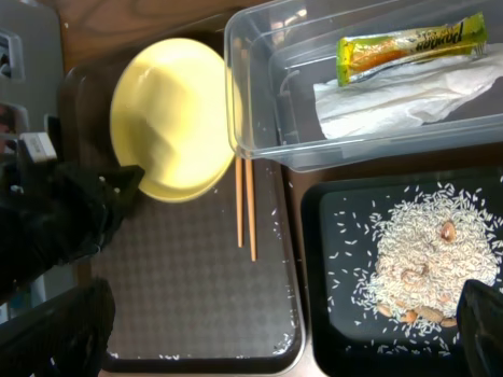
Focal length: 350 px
Is the brown tray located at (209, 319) positioned to the left or right of the gripper in this frame?
Left.
To line the tool tip up with the brown tray, do you move up or down in the image?
Down.
From the tips of the fingers, how far forward along the approach axis is the brown tray? Answer in mm.
229 millimetres.
